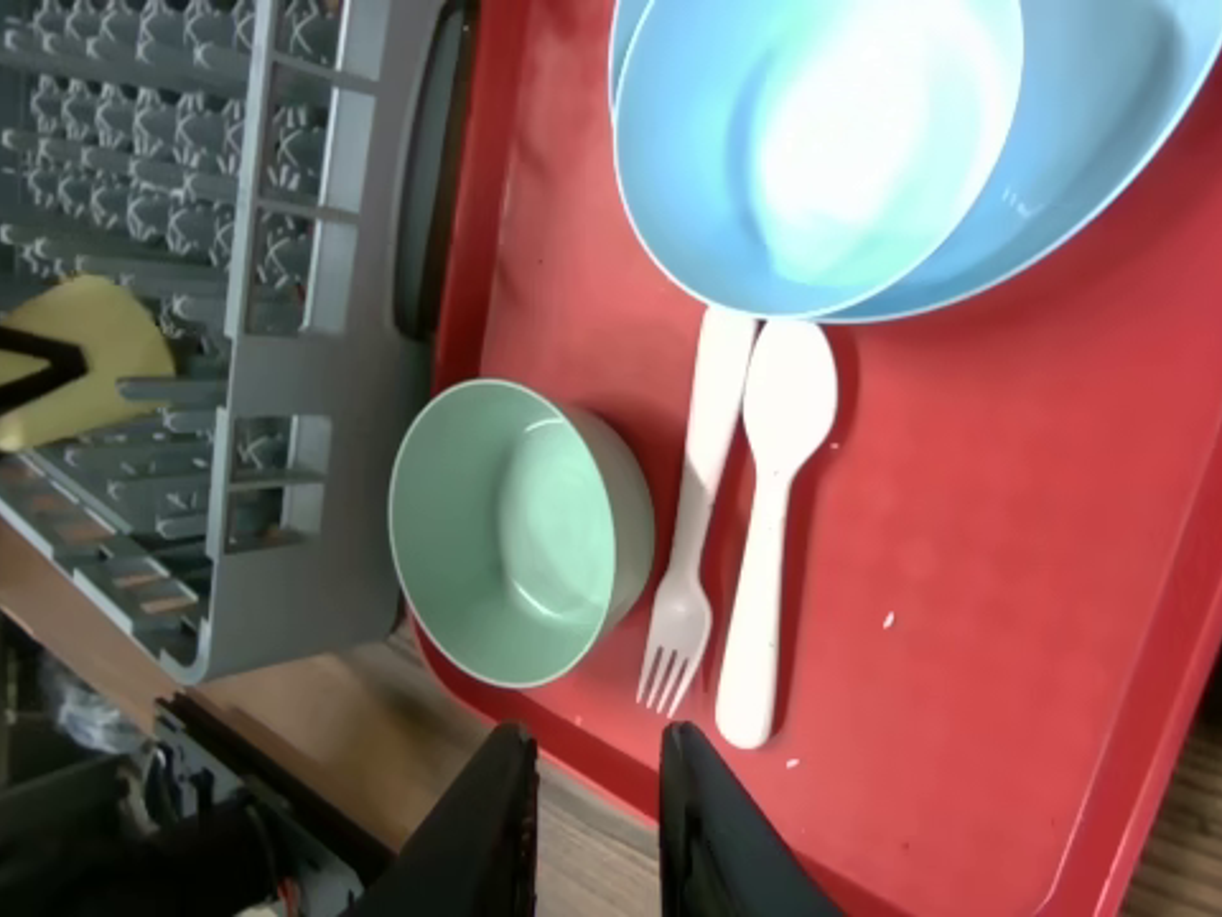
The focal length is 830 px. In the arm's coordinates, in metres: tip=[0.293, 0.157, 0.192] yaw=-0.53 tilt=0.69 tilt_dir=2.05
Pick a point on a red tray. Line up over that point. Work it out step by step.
Red tray: at (1011, 587)
Where the gripper would land: (964, 527)
Error right in the image ≈ 0.013 m
Error up in the image ≈ -0.017 m
Image right, in the arm's axes = (cos(yaw), sin(yaw)) = (cos(-0.53), sin(-0.53)) = (0.863, -0.506)
Image up, in the arm's axes = (-sin(yaw), cos(yaw)) = (0.506, 0.863)
Move = error right * image right + error up * image up = 0.013 * (0.863, -0.506) + (-0.017) * (0.506, 0.863) = (0.003, -0.021) m
New position = tip + move = (0.293, 0.157) + (0.003, -0.021) = (0.296, 0.136) m
Distance to move = sqrt(0.003^2 + (-0.021)^2) = 0.021 m
Lined up before the move (within 0.02 m)? 0.021 >= 0.02, so no
